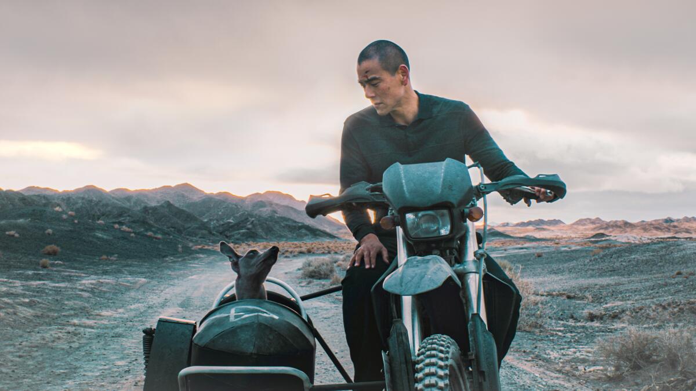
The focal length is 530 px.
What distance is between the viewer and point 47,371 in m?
5.64

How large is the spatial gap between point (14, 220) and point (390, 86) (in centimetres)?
3477

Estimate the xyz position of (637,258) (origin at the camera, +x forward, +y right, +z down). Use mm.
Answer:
(20359, 11084, 2419)

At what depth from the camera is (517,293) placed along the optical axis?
267 centimetres

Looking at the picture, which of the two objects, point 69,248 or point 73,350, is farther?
point 69,248

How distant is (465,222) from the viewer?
7.59ft

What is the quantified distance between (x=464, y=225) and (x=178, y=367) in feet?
5.09

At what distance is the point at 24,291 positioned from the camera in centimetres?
1145

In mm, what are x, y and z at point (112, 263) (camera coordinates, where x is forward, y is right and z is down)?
(22406, -9903, 2882)

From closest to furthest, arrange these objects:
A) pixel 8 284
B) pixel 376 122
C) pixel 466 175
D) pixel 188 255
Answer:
pixel 466 175 → pixel 376 122 → pixel 8 284 → pixel 188 255

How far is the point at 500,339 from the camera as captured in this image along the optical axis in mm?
2695

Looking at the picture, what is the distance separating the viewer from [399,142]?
10.5ft

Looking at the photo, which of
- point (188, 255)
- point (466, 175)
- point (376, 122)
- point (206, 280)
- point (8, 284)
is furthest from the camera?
point (188, 255)

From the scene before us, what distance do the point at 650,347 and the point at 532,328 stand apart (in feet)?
8.75

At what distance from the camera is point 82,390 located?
4973mm

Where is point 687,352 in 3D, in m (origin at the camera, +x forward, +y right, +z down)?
(5.22, 3.32, 1.54)

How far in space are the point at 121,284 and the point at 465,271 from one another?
14732mm

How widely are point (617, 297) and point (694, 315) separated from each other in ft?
10.6

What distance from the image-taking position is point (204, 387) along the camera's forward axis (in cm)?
229

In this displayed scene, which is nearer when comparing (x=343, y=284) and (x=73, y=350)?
(x=343, y=284)

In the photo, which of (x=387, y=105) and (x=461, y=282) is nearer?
(x=461, y=282)

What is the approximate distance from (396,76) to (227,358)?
174cm

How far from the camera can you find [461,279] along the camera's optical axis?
7.62 ft
